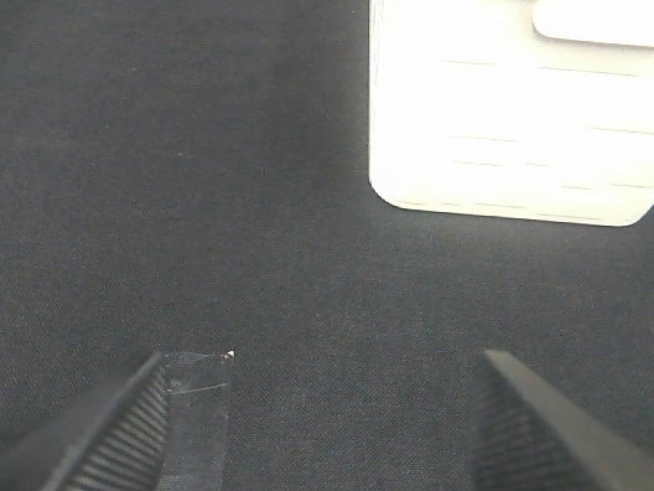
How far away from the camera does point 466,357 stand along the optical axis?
0.414 metres

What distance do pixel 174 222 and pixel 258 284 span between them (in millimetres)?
85

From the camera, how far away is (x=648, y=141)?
40.9cm

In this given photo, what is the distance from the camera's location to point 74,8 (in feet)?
2.057

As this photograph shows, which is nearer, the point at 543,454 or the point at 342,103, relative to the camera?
the point at 543,454

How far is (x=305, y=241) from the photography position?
464 mm

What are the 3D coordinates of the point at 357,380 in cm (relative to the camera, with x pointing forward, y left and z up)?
(39.8, -1.9, -8.6)

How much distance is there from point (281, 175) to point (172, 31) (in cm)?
22.4

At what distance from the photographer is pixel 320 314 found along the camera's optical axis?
1.396ft

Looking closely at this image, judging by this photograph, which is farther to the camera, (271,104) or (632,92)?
(271,104)

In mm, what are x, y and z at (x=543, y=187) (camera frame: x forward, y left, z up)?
(454, -157, 42)

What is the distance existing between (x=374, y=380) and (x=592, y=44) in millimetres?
235

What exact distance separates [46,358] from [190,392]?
9.3 cm

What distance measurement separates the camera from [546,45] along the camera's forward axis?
1.146 ft

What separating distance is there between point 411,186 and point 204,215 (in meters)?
0.158

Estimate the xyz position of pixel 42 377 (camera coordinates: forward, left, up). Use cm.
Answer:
(38.1, 17.4, -8.1)

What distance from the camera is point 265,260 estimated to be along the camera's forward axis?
1.475 feet

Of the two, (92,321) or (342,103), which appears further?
(342,103)

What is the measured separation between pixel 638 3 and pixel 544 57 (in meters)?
0.054

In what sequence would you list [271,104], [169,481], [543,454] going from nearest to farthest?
1. [543,454]
2. [169,481]
3. [271,104]

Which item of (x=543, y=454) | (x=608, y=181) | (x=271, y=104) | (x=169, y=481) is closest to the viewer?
(x=543, y=454)

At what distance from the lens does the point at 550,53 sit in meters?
0.354

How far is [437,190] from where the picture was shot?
463mm
